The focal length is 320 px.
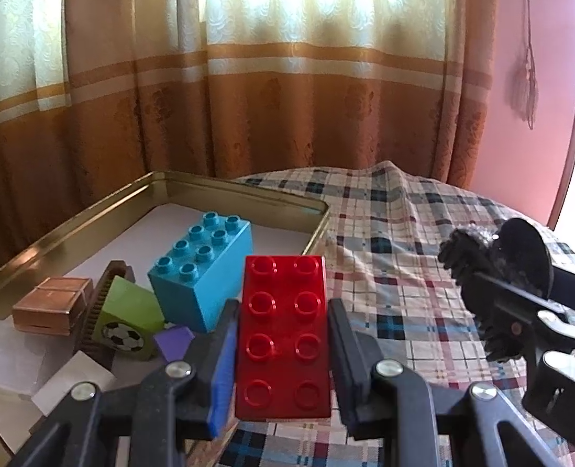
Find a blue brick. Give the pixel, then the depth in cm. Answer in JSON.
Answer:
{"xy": [203, 270], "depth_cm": 15.5}

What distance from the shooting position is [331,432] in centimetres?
15.2

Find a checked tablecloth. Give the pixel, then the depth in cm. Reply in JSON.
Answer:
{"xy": [402, 236], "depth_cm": 32.1}

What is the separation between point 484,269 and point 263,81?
615 millimetres

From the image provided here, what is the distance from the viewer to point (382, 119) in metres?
0.674

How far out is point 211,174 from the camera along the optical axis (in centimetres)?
71.5

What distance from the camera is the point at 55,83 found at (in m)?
0.578

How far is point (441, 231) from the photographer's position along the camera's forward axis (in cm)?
32.7

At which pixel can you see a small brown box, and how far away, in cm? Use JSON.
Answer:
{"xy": [51, 312], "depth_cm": 14.6}

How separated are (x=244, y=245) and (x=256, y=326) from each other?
91mm

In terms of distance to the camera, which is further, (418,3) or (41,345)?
(418,3)

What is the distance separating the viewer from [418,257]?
28.8cm

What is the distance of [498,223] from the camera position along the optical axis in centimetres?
32.7

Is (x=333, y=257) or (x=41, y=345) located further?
(x=333, y=257)

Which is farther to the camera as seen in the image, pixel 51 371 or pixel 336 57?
pixel 336 57

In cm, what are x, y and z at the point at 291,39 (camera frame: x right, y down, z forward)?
(0.9, -38.0, 54.4)

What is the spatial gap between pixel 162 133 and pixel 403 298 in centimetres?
64.5

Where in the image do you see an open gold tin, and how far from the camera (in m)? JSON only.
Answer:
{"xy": [46, 244], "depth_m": 0.205}

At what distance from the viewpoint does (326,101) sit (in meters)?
0.639

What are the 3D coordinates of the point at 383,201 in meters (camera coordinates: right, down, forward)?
(0.119, -0.039, 0.383)

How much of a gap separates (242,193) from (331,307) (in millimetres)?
209

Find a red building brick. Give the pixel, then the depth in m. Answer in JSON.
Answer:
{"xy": [284, 338], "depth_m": 0.102}
